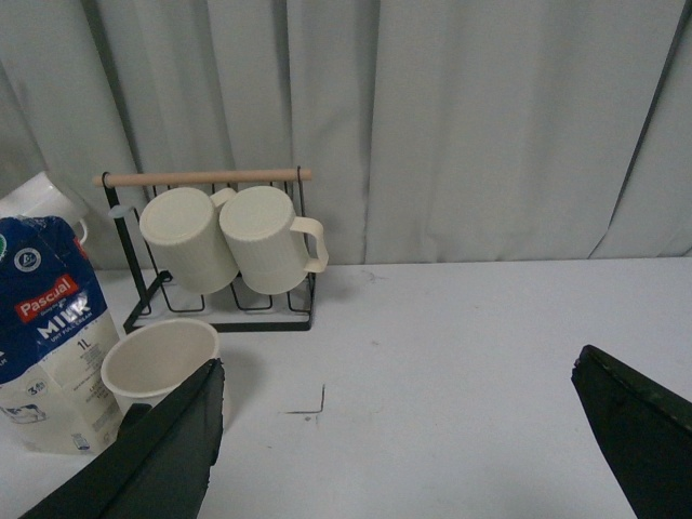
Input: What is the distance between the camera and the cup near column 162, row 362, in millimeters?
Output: Around 419 millimeters.
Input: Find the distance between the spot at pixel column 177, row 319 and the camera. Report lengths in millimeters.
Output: 408 millimeters from the camera.
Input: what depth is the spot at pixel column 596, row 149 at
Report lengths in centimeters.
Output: The spot at pixel column 596, row 149 sits about 53.8 centimeters away.
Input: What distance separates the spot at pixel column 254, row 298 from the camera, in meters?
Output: Estimated at 0.573 meters.
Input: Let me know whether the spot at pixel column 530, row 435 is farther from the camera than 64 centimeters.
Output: no
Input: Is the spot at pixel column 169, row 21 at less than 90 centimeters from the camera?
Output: yes
